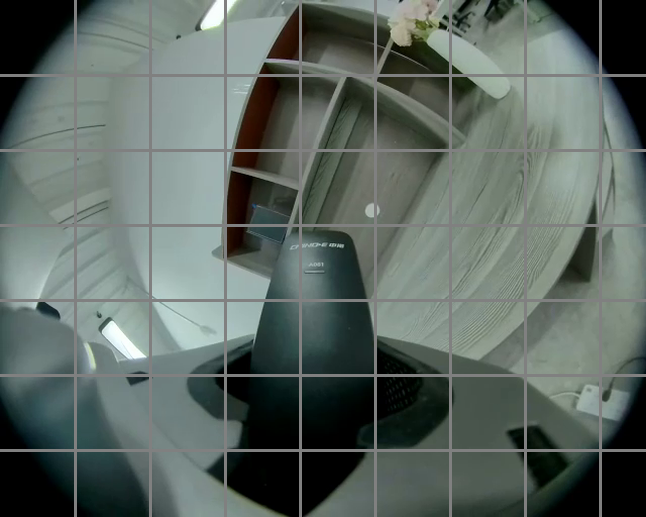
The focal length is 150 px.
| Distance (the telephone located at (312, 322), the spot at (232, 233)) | 53 centimeters |
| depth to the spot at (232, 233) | 50 centimeters |
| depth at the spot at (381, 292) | 47 centimeters |
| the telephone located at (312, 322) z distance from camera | 9 centimeters |
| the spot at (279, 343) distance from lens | 8 centimeters |
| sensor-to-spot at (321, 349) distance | 8 centimeters |
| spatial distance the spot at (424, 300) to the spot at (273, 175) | 51 centimeters |
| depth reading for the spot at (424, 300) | 29 centimeters |
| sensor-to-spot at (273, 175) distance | 40 centimeters |
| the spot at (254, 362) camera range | 7 centimeters |
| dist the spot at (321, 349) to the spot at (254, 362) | 4 centimeters |
